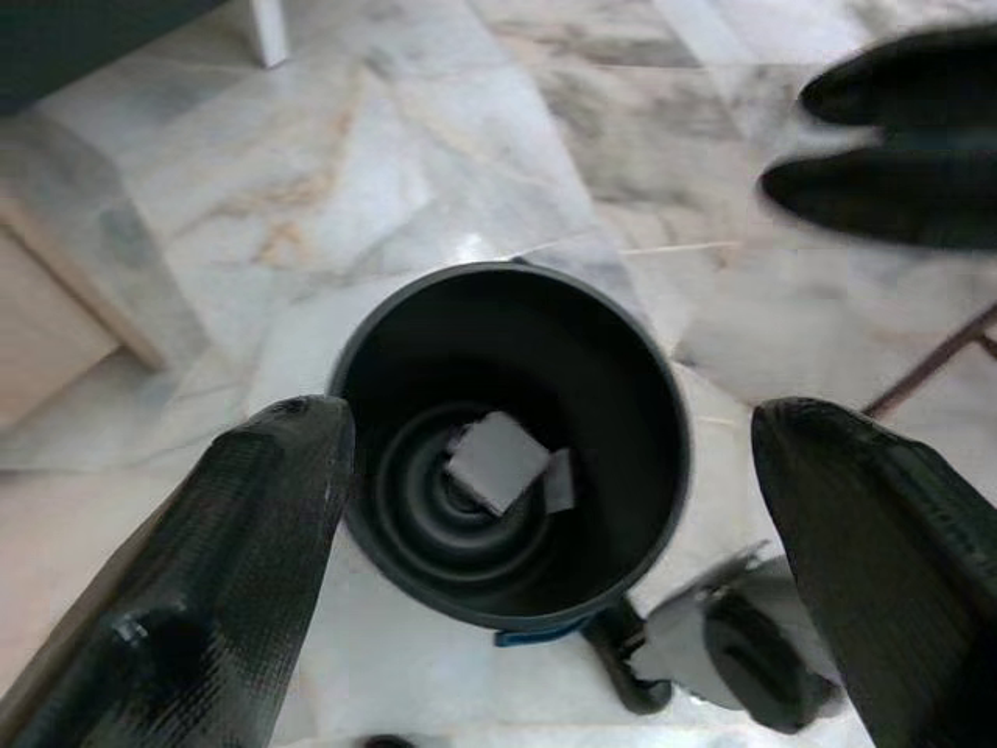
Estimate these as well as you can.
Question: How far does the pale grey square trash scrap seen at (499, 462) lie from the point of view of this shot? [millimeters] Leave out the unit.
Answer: 752

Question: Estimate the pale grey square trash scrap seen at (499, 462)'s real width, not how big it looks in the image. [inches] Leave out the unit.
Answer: 4

